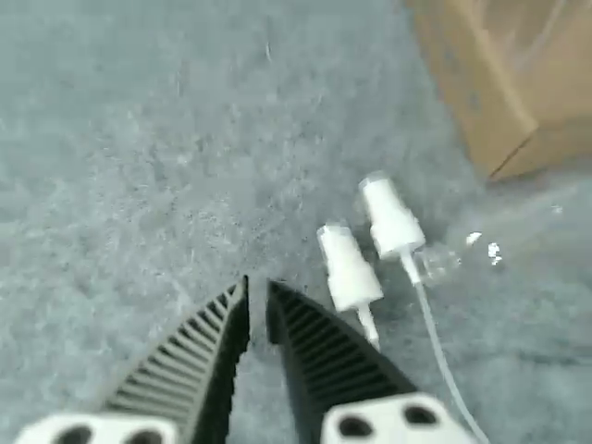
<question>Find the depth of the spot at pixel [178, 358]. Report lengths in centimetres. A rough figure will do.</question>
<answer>9 cm</answer>
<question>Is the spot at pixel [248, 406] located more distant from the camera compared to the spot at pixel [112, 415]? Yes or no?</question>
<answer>yes</answer>
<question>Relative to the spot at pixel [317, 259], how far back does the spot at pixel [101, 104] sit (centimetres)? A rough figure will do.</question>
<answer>3 cm</answer>
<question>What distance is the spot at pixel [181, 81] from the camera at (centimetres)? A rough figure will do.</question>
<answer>23 cm</answer>
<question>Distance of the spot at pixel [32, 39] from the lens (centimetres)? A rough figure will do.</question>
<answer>24 cm</answer>
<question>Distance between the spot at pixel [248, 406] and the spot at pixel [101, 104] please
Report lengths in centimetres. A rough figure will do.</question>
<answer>17 cm</answer>
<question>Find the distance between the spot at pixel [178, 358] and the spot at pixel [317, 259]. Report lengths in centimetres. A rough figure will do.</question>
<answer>11 cm</answer>
